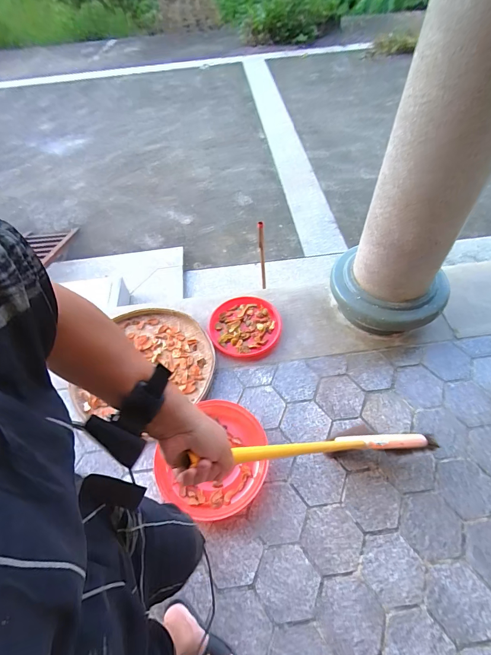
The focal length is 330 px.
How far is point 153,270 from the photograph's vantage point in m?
2.254

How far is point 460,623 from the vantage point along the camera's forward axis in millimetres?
907

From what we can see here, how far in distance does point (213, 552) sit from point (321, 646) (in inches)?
14.45

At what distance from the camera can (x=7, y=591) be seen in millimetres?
163

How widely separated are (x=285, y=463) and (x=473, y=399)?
765 mm

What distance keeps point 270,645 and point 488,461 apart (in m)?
0.888

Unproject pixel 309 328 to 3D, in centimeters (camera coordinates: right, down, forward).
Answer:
(29.3, 0.7, 151.5)

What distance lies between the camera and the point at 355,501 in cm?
109.0

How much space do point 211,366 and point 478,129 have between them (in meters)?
1.131

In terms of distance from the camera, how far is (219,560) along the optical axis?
3.324 feet

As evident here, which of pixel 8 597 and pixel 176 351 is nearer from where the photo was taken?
pixel 8 597

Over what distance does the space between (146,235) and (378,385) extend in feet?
6.881

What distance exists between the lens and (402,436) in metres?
1.027

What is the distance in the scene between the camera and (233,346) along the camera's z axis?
4.788 ft

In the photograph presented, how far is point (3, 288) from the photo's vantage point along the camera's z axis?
7.99 inches

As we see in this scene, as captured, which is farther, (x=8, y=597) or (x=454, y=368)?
(x=454, y=368)

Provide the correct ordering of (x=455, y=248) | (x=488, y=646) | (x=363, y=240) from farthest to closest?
(x=455, y=248) → (x=363, y=240) → (x=488, y=646)

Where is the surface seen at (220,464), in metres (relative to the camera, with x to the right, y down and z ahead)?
(-0.030, 0.164, 0.400)

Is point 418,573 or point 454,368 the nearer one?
point 418,573

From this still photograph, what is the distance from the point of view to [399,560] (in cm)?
98.9

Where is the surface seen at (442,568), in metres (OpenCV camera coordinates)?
(0.578, 0.705, 0.976)

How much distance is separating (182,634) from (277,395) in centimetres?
75.7

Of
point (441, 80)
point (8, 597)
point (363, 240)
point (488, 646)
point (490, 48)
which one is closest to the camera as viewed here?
point (8, 597)
